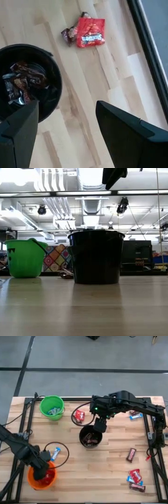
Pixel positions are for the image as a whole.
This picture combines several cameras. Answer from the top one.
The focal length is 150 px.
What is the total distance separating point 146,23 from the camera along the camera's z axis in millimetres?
438

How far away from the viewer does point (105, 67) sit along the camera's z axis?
42.2cm

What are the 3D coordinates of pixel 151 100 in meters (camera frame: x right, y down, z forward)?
(0.184, 0.047, 0.457)

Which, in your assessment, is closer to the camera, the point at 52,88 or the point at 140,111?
the point at 52,88

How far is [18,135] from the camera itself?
0.201 ft

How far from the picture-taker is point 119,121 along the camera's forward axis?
3.15 inches

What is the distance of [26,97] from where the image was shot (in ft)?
1.119

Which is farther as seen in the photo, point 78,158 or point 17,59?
point 78,158

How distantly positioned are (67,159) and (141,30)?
1.291 ft

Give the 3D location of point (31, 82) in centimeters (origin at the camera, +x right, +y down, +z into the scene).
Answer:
(-12.4, -0.3, 34.1)

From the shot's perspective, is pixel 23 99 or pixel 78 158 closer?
pixel 23 99

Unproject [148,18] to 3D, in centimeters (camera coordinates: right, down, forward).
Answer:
(56.5, -59.3, 146.6)

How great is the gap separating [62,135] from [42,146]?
0.194ft

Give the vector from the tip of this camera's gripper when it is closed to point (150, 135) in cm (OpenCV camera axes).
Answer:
(3.4, 0.3, -4.4)

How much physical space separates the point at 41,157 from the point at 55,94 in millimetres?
185

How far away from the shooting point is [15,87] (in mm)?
335

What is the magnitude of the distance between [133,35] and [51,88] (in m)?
0.275

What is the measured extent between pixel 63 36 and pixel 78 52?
5.6 cm

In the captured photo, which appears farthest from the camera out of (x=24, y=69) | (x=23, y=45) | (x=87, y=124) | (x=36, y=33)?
(x=87, y=124)

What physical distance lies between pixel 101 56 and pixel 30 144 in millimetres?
363

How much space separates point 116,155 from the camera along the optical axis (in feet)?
0.276

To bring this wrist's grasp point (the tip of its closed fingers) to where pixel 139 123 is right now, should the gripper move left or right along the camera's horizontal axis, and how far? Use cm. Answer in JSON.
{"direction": "right", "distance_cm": 3.4}

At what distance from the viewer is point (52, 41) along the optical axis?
1.258ft

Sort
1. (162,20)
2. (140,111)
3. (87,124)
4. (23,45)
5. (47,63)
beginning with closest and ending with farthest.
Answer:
(23,45) → (47,63) → (87,124) → (140,111) → (162,20)

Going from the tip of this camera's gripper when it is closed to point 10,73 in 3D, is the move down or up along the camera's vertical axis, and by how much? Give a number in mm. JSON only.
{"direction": "up", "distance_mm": 43}

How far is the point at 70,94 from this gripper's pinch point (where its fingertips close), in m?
0.285

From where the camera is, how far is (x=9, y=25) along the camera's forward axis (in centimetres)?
35.3
